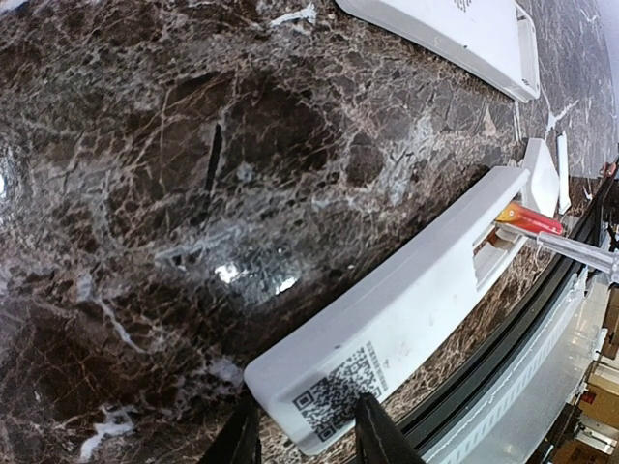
- Euclidean distance the surface at column 459, row 398 to the surface at column 151, row 259: 194 millimeters
- the surface at column 384, row 60 distance to camera: 102 millimeters
- far object the surface at column 477, row 49 vs the surface at column 195, row 55: the surface at column 477, row 49
